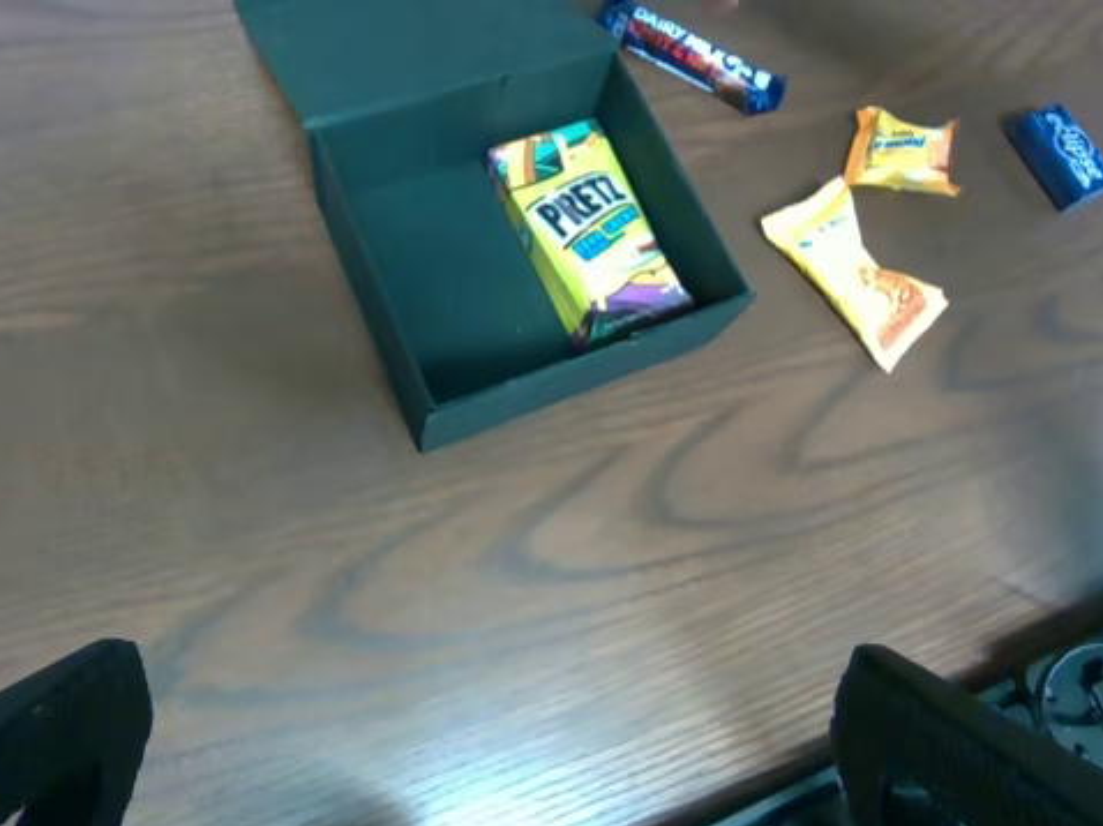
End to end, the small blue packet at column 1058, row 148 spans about 8 cm.
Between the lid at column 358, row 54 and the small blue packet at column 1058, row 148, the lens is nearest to the lid.
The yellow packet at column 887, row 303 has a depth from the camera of 50 cm.
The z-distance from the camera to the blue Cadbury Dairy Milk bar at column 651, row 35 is 54 cm.
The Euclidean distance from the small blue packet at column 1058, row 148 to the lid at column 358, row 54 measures 51 cm.
